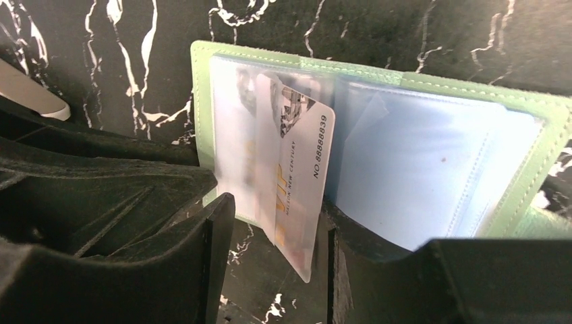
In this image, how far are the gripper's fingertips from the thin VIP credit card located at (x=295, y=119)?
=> 47 mm
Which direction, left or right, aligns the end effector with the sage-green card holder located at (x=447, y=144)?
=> right
